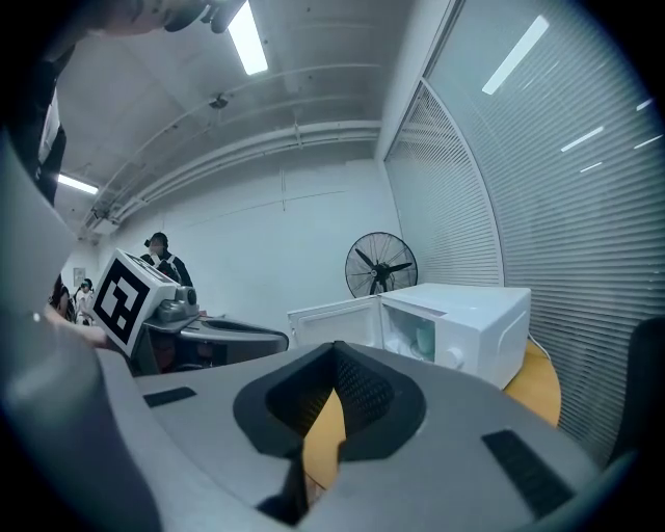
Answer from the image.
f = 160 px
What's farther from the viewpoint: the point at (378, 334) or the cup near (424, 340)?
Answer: point at (378, 334)
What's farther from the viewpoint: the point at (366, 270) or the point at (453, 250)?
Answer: point at (366, 270)
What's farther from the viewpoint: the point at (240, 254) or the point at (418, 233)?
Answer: point at (240, 254)
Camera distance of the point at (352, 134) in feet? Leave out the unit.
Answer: 5.1
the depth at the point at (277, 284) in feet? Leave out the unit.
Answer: 6.0
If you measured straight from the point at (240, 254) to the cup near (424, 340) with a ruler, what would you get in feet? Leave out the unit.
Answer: 6.9
